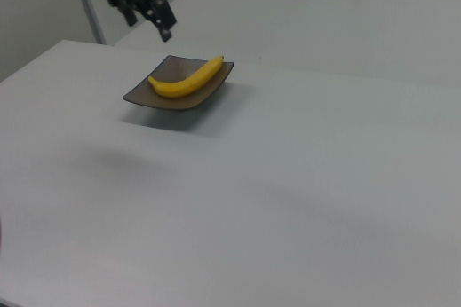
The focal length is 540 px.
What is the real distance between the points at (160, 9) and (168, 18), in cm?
3.9
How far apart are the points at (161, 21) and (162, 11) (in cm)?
2.2
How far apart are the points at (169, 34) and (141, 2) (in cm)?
8.6
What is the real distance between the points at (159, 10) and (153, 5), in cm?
1.3
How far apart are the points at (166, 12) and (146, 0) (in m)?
0.041
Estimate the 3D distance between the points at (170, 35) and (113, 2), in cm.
12.8
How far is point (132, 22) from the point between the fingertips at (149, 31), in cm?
4.4
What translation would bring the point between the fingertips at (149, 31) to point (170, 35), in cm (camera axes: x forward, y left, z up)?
-3.0, -4.7, -1.2
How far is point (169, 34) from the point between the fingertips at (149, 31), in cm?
5.9
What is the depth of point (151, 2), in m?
0.964
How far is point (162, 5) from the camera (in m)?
0.965
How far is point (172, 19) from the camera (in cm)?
99.4
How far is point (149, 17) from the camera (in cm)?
99.0
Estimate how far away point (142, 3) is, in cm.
97.1
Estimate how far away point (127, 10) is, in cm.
105.3
